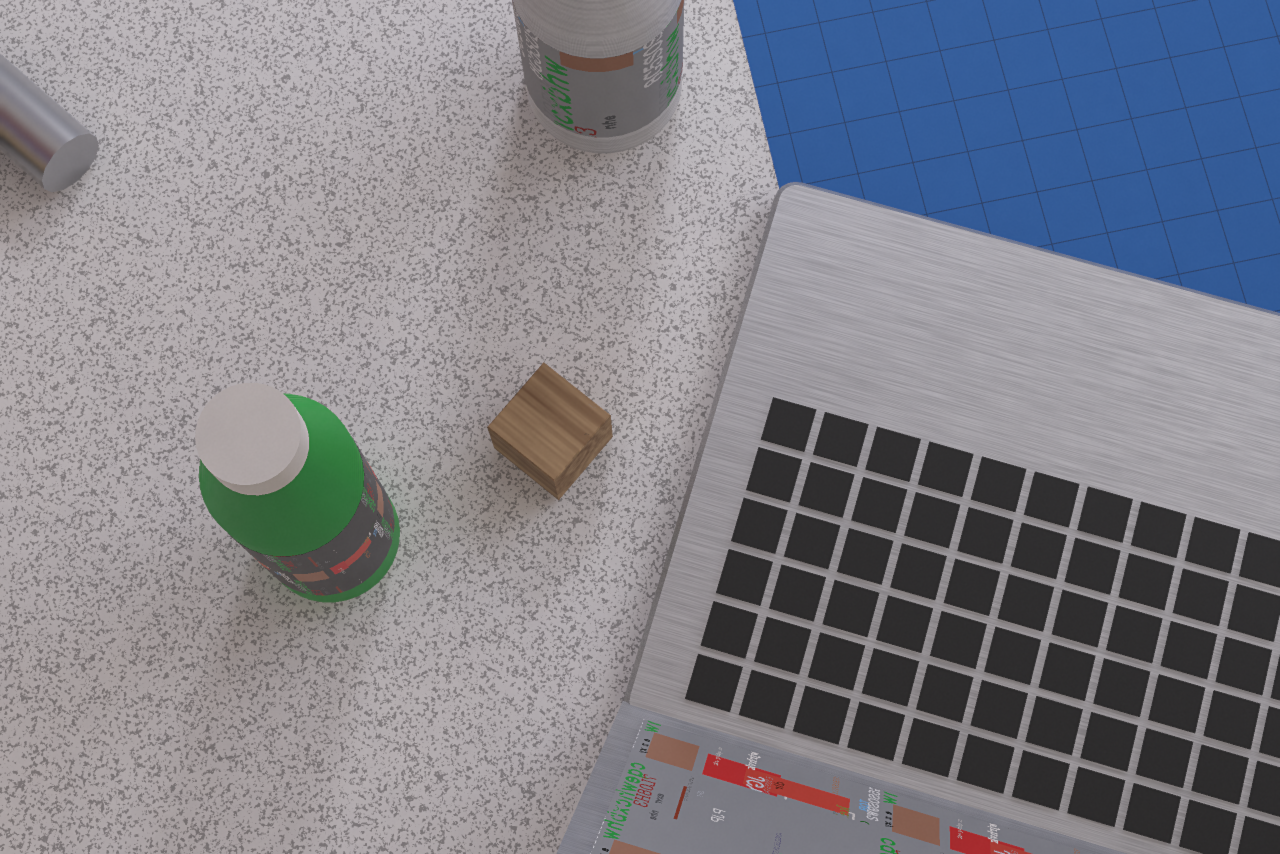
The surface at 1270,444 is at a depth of 0.664 metres.
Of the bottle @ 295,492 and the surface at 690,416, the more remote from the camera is the surface at 690,416.
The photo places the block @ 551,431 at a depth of 0.650 metres.
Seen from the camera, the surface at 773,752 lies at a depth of 0.635 metres.
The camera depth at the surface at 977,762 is 0.636 metres.
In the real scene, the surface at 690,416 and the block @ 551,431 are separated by 0.059 metres, point to point.
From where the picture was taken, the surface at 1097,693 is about 0.641 metres away.
